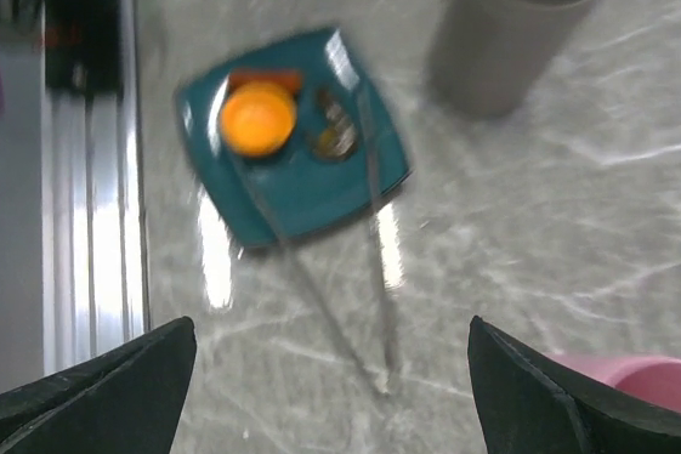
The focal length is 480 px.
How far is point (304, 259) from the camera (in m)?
0.44
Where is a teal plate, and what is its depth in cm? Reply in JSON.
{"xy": [310, 194], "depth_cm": 43.5}
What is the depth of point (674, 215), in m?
0.46
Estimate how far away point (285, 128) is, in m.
0.42
